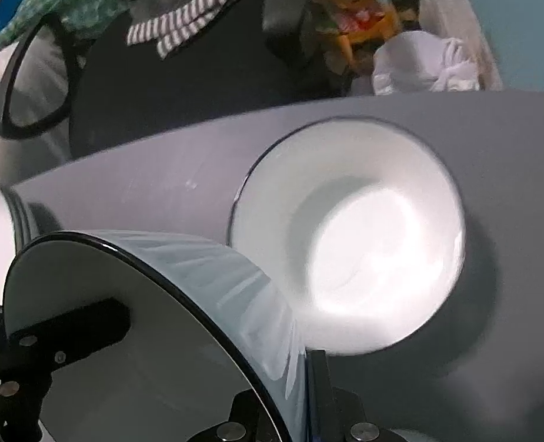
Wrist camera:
Of the surface at [226, 70] and the surface at [357, 243], the camera is farther from the surface at [226, 70].
Subtracting the depth of the surface at [527, 368] from that of the surface at [362, 30] gives 50.8 centimetres.
The range from the camera to the surface at [528, 230] is 18.0 centimetres.
The distance of the surface at [528, 230] from the surface at [20, 265] is about 24.9 centimetres.
The camera sees the surface at [20, 265] at a depth of 9.3 centimetres.
